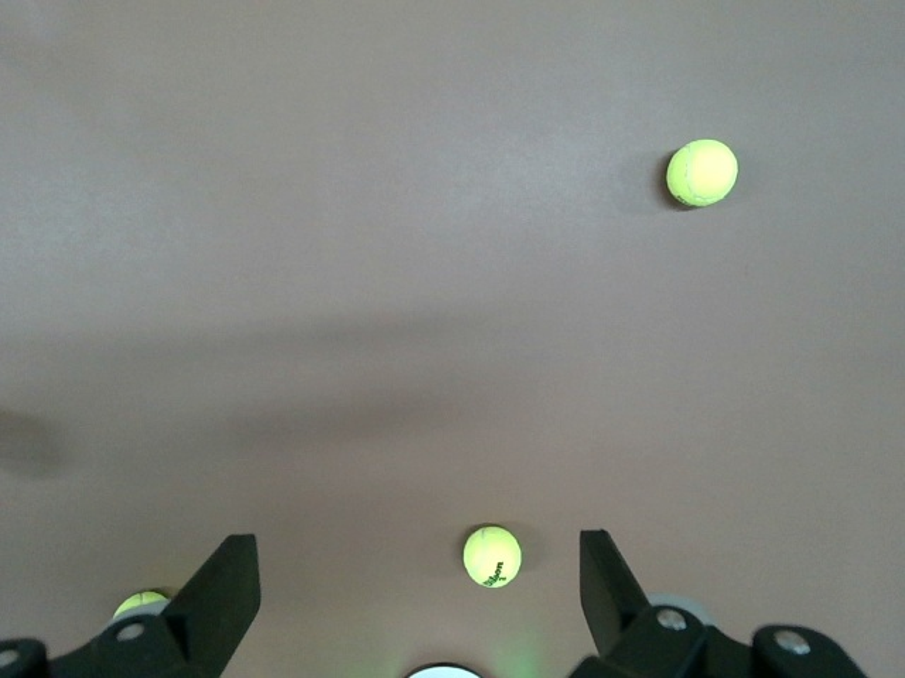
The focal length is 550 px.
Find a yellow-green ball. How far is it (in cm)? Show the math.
Pixel: (702, 170)
Endpoints: (702, 140), (702, 205)
Apparent size = 205 - 140 = 65 px
Physical size ~ 6.3 cm
Depth = focal length * physical size / apparent size = 550 * 6.3 / 65 = 53.3 cm
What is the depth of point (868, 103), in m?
0.571
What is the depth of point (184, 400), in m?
0.655
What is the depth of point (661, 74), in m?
0.570
